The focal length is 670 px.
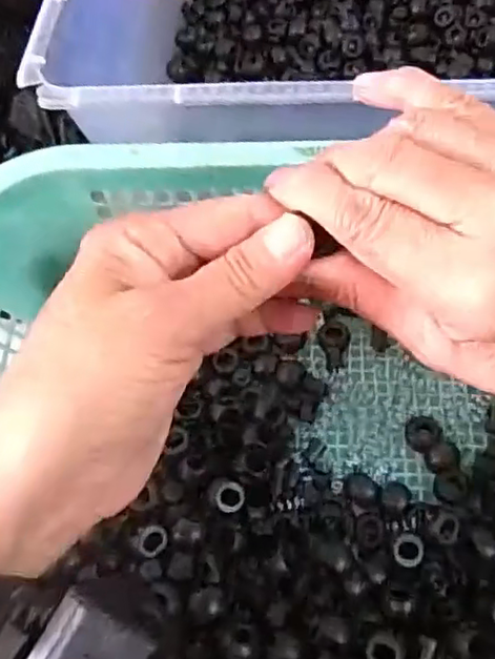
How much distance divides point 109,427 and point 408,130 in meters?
0.123

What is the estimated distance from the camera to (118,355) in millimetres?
192

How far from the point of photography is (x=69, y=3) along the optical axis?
326mm

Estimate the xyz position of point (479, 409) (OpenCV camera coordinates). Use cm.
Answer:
(12.1, 4.1, 34.1)

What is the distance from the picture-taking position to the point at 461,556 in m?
0.300

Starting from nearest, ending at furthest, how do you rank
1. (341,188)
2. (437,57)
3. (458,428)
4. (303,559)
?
1. (341,188)
2. (303,559)
3. (458,428)
4. (437,57)

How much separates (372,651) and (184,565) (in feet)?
0.287

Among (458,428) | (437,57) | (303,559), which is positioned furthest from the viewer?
(437,57)

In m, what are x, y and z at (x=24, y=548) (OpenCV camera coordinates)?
(-0.063, 0.062, 0.204)

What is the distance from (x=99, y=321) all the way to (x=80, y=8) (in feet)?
0.709

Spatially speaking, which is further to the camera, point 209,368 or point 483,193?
point 209,368

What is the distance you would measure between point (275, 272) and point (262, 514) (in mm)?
150

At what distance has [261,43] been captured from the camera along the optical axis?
466 millimetres

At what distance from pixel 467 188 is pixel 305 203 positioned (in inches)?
2.07

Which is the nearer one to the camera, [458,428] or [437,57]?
[458,428]

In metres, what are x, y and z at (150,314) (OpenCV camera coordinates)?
(-0.028, -0.005, 0.195)

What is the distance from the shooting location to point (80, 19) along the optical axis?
33.3 centimetres

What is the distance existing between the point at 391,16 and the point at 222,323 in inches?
13.61

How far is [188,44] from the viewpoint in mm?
469

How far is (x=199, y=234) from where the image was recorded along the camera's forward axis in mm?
215

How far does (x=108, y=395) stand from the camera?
19.0 cm

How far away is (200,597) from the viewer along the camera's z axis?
295 millimetres

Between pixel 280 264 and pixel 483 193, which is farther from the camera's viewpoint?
pixel 280 264
